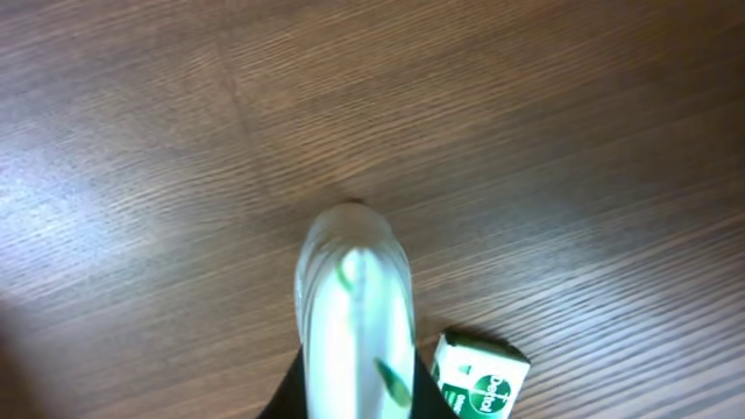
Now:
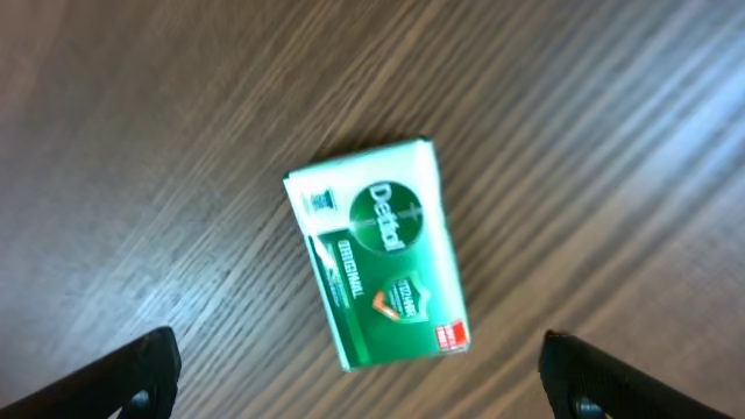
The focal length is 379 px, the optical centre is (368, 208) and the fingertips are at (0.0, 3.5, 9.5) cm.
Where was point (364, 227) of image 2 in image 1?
[477, 393]
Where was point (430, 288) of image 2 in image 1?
out of view
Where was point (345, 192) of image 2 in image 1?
[479, 371]
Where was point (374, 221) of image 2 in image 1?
[483, 393]
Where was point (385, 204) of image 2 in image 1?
[495, 387]
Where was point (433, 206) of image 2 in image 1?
[512, 399]
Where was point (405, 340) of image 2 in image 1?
out of view
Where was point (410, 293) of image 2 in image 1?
out of view
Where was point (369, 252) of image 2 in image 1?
[471, 407]
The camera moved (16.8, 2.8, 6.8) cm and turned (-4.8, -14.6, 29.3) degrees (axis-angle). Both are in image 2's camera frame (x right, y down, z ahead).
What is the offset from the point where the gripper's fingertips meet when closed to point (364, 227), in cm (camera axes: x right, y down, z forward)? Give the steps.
Match in image 1: (477, 393)
Lens distortion: small
Corrected for the turn = (477, 393) rotated by (4.8, 14.6, -29.3) degrees = (665, 270)
Disparity in x = 665 − 364 = 301 px
Pixels from centre = 665 − 368 = 297 px
Depth = (focal length × move right − pixels from centre × move ahead) / disparity = (379 × 16.8 − 297 × 6.8) / 301 = (6367.2 − 2019.6) / 301 = 4347.6 / 301 = 14.4 cm
Right of the camera = (x − centre x) × depth / focal length = (364 − 368) × 14.4 / 379 = -0.2 cm
Down from the camera = (y − centre y) × depth / focal length = (227 − 208) × 14.4 / 379 = 0.7 cm
From the fingertips = (right, down, depth) − fingertips = (-0.2, 0.7, 14.4) − (0.0, 3.5, 9.5) = (-0.2, -2.8, 4.9) cm
Between the fingers? no
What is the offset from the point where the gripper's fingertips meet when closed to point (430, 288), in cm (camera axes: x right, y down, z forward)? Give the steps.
Match in image 1: out of view, so can't triangulate
Estimated depth ≈ 14.7 cm
Right of the camera = (x − centre x) × depth / focal length = (430 − 368) × 14.7 / 379 = 2.4 cm
Down from the camera = (y − centre y) × depth / focal length = (288 − 208) × 14.7 / 379 = 3.1 cm
From the fingertips = (right, down, depth) − fingertips = (2.4, 3.1, 14.7) − (0.0, 3.5, 9.5) = (2.4, -0.4, 5.2) cm
Between the fingers? no
